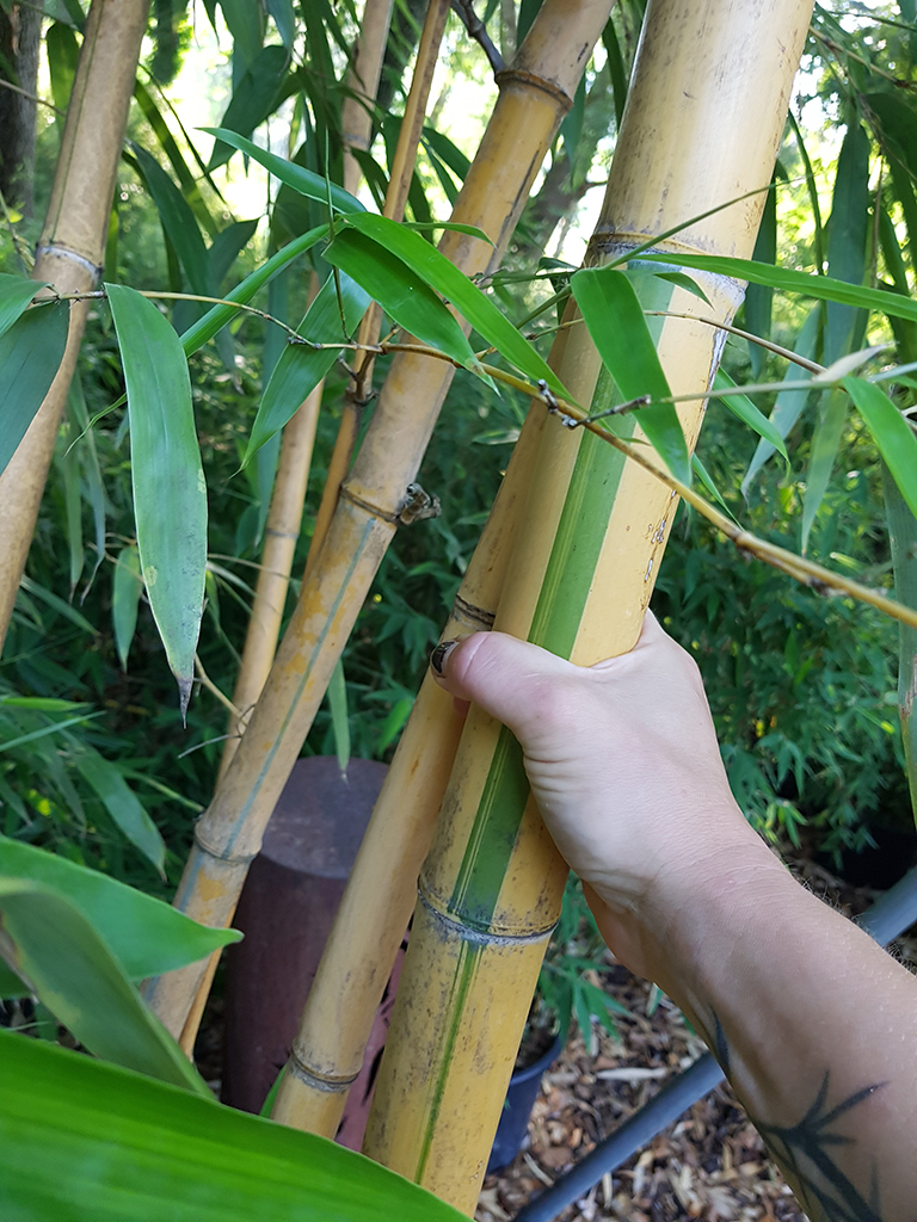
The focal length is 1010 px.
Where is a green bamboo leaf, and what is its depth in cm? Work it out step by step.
Pixel: (164, 475)
Edges: (131, 289), (183, 714)
Span in the image = √((183 − 131)² + (714 − 289)²) = 428 px
Real span ≈ 17.0 cm
Distance = focal length × real span / span in the image = 1010 × 17.0 / 428 = 40.1 cm
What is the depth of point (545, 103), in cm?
54.4
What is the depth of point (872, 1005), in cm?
39.0
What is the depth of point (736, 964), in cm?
43.3
